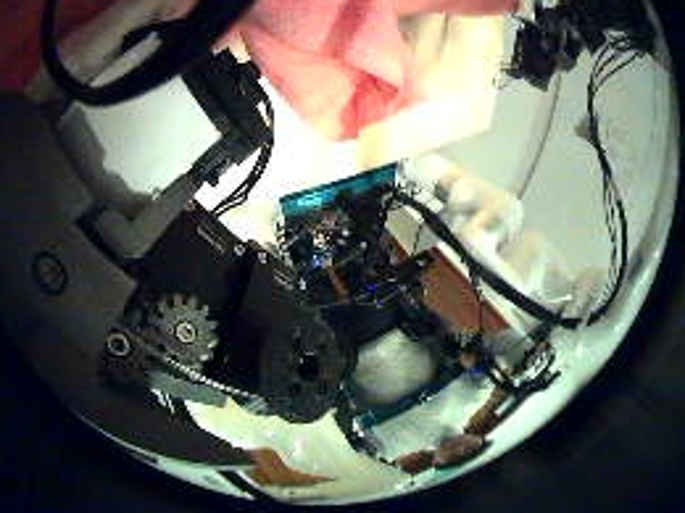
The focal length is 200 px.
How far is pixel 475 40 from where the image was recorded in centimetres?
23.6

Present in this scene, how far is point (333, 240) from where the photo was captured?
728 millimetres

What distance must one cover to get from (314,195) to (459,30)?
525 mm

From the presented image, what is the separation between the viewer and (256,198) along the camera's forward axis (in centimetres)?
34.4

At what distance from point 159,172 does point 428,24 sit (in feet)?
1.838

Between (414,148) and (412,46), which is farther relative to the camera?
(414,148)

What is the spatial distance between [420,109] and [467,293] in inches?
60.08

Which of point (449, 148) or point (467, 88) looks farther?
point (449, 148)

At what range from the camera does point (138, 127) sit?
6.02 inches

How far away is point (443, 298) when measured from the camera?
1.591 meters

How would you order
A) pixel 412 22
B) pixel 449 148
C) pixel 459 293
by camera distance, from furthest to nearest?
pixel 459 293, pixel 449 148, pixel 412 22

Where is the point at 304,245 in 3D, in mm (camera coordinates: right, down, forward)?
(-129, -32, 712)

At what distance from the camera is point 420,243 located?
138.9cm

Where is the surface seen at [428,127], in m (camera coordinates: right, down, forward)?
(0.214, -0.271, 0.383)

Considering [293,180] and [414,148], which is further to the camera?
[414,148]

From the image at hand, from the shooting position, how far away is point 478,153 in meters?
1.013

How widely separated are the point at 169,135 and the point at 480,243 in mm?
563

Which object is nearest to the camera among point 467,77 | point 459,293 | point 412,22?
point 412,22

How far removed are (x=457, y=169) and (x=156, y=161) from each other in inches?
23.71

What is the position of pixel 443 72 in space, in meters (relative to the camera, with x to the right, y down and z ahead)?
(0.246, -0.350, 0.278)

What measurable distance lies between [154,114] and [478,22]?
71.9cm

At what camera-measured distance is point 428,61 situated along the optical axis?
0.801ft

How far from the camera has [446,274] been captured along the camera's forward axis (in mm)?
1615
